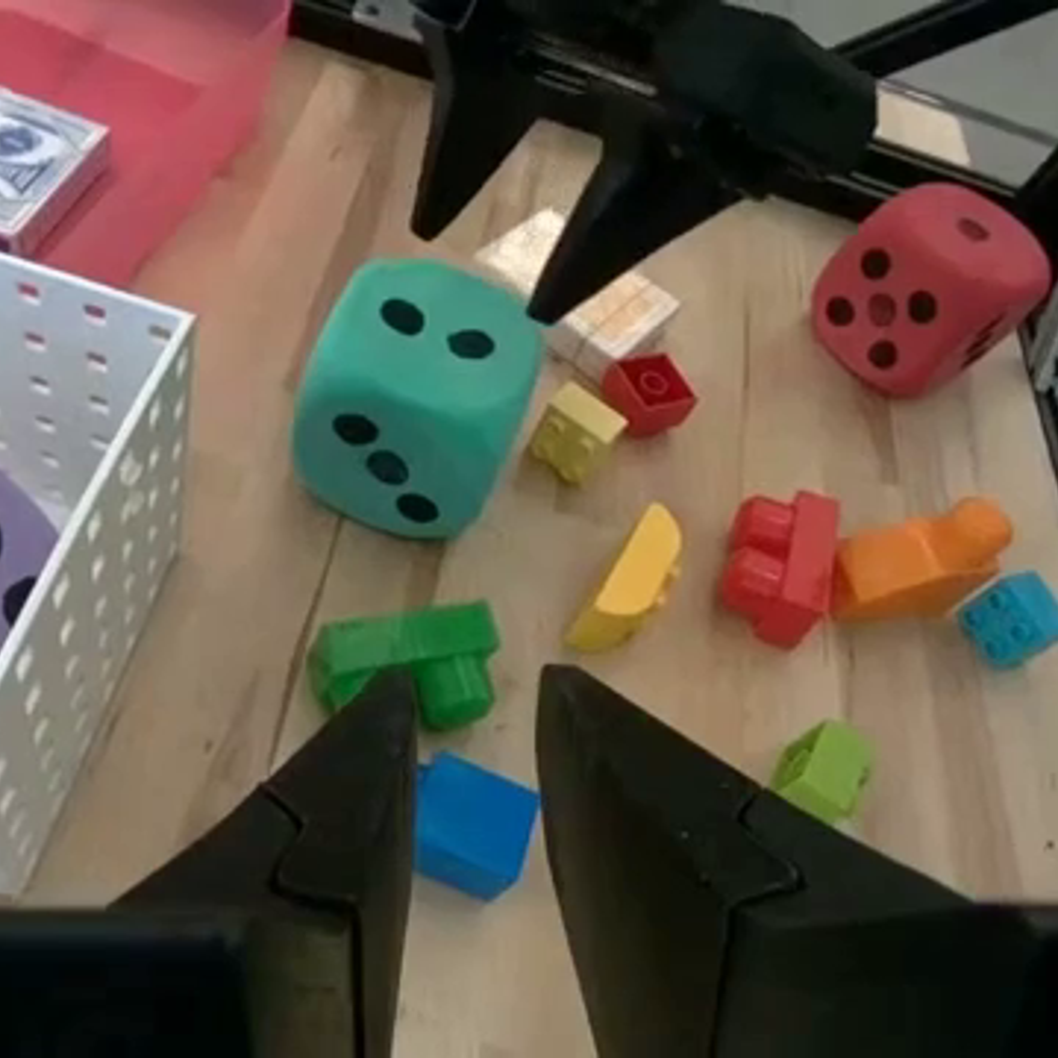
> Width of the teal die near (430,348) please. Tell me briefly.
79 millimeters or so.
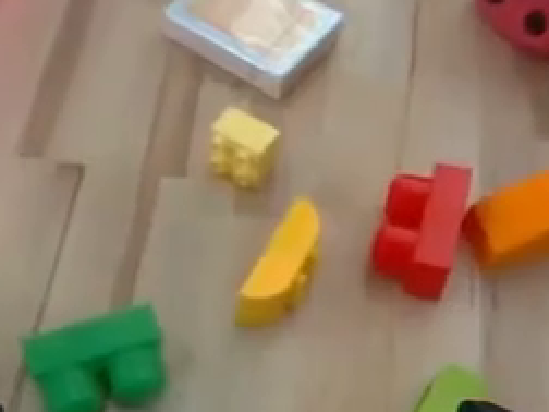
> Width of the small yellow building brick near (245,136) please. Tell me briefly.
38 millimeters or so.
